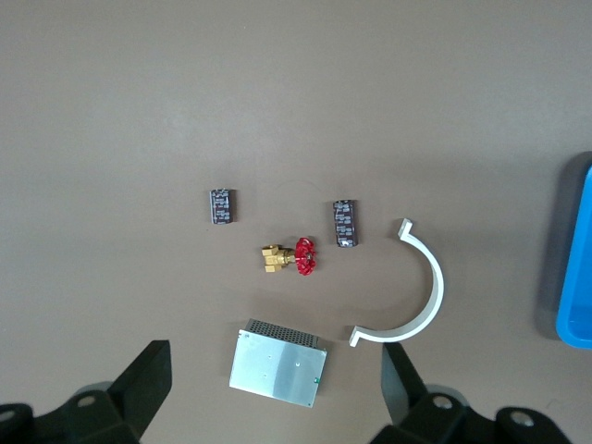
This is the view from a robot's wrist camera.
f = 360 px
I'd like to know the width of the silver box at pixel (278, 363). No need to be exact. Tell me briefly.
129 mm, roughly.
Distance of the white curved clamp at pixel (408, 330) from the lens? No need to be exact. Tell me briefly.
Approximately 506 mm.
